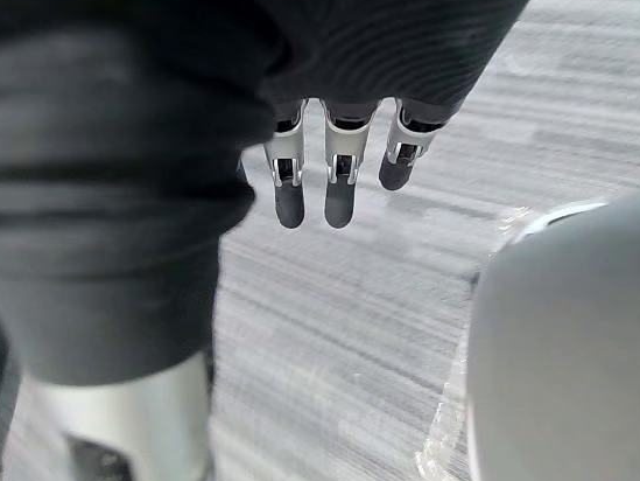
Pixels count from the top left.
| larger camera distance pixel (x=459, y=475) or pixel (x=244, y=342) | pixel (x=244, y=342) |
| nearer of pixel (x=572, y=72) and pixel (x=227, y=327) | pixel (x=572, y=72) |
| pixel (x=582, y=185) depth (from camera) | 17.7 in |
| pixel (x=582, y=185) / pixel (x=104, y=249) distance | 21.5 in |
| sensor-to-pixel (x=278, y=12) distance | 2.1 in |
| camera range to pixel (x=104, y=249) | 2.0 in |
